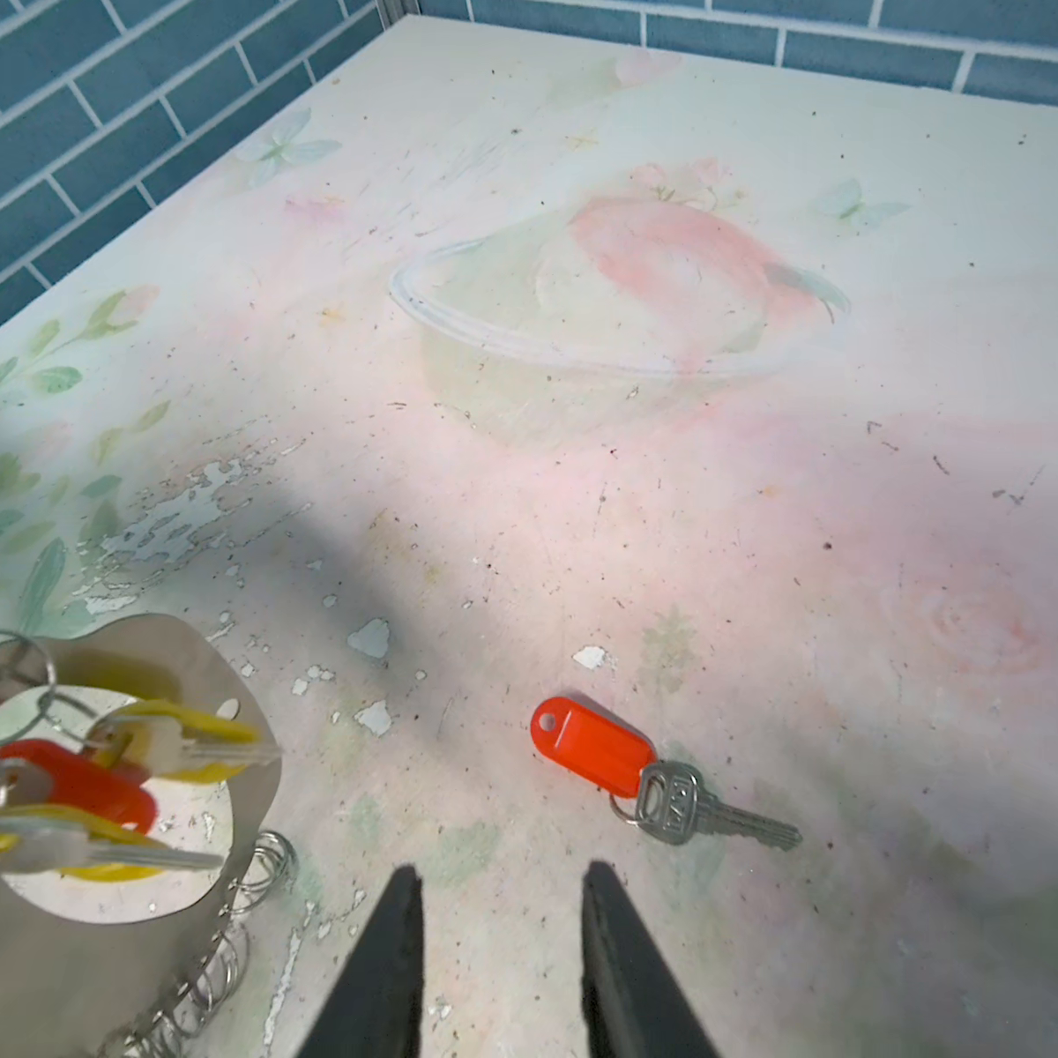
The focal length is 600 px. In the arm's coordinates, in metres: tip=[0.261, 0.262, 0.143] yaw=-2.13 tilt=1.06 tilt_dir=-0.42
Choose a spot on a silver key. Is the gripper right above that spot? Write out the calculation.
Silver key: pixel (681, 813)
Spot straight below the gripper: (580, 932)
Gap right in the picture ≈ 0.038 m
Gap up in the picture ≈ 0.033 m
Picture right, in the arm's axes = (cos(yaw), sin(yaw)) = (cos(-2.13), sin(-2.13)) = (-0.531, -0.848)
Picture up, in the arm's axes = (-sin(yaw), cos(yaw)) = (0.848, -0.531)
Move = gap right × picture right + gap up × picture up = 0.038 × (-0.531, -0.848) + 0.033 × (0.848, -0.531) = (0.008, -0.050) m
Goal = tip + move = (0.261, 0.262) + (0.008, -0.050) = (0.269, 0.212) m
Distance to move = √(0.008² + (-0.050)²) = 0.051 m
Lined up (within 0.02 m)? 0.051 ≥ 0.02, so no
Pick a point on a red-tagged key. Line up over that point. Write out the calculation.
Red-tagged key: pixel (580, 740)
Spot straight below the gripper: (580, 932)
Gap right in the picture ≈ 0.006 m
Gap up in the picture ≈ 0.057 m
Picture right, in the arm's axes = (cos(yaw), sin(yaw)) = (cos(-2.13), sin(-2.13)) = (-0.531, -0.848)
Picture up, in the arm's axes = (-sin(yaw), cos(yaw)) = (0.848, -0.531)
Move = gap right × picture right + gap up × picture up = 0.006 × (-0.531, -0.848) + 0.057 × (0.848, -0.531) = (0.045, -0.035) m
Goal = tip + move = (0.261, 0.262) + (0.045, -0.035) = (0.306, 0.227) m
Distance to move = √(0.045² + (-0.035)²) = 0.057 m
Lined up before moving (within 0.02 m)? 0.057 ≥ 0.02, so no
